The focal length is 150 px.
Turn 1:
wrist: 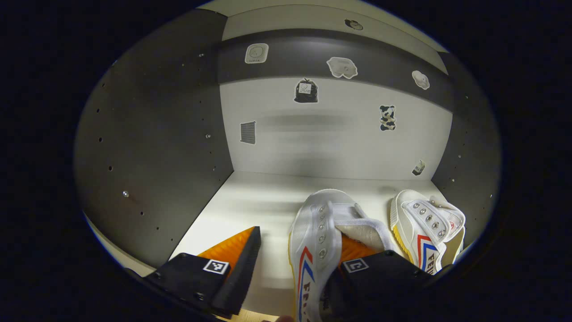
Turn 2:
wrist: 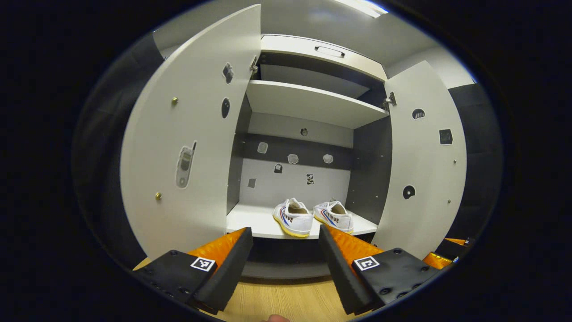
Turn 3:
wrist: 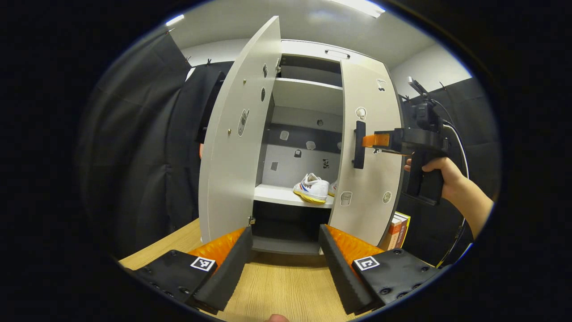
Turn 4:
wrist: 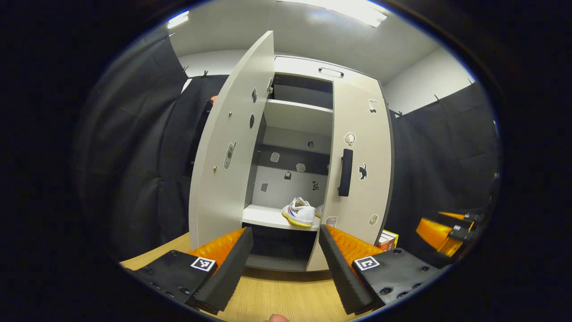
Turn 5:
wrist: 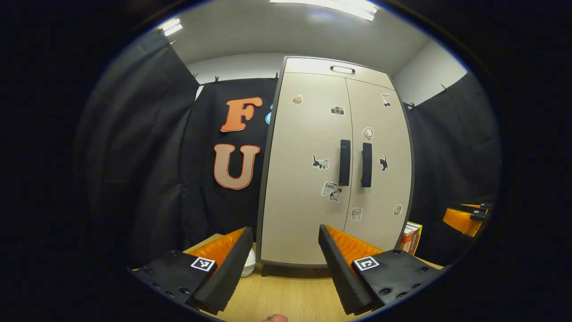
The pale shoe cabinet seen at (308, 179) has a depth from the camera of 16.9 inches.
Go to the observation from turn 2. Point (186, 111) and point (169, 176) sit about 2.7 inches from each other.
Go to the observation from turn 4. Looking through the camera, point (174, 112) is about 28.5 inches away.
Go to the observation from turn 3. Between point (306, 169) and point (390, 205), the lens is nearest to point (390, 205).
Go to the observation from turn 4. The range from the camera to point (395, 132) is 36.1 inches.
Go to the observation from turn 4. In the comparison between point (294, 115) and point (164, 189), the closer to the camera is point (294, 115).
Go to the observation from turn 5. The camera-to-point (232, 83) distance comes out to 40.0 inches.
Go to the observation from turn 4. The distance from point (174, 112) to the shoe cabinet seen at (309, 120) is 36.4 inches.
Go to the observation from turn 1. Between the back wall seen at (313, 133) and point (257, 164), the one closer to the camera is the back wall seen at (313, 133).
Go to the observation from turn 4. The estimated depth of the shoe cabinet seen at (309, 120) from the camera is 21.6 inches.
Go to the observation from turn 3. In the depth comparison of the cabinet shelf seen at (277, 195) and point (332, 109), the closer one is the cabinet shelf seen at (277, 195).
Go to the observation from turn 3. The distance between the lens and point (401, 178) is 13.0 inches.
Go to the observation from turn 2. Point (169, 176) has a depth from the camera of 3.7 inches.
